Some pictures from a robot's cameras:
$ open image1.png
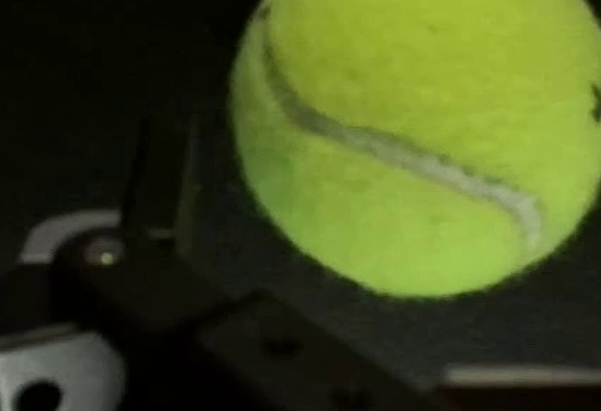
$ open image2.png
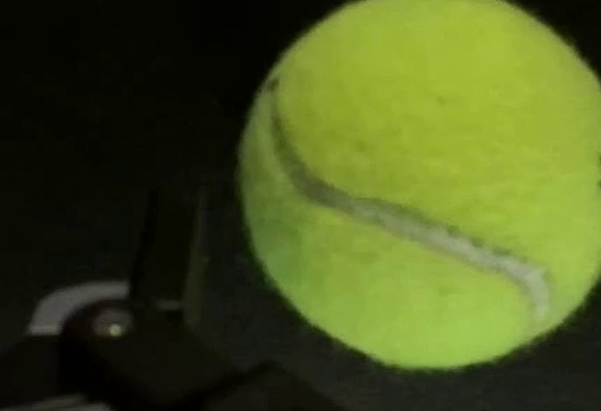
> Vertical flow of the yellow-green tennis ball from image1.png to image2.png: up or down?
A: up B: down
B
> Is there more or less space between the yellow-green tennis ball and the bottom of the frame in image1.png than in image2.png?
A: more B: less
A
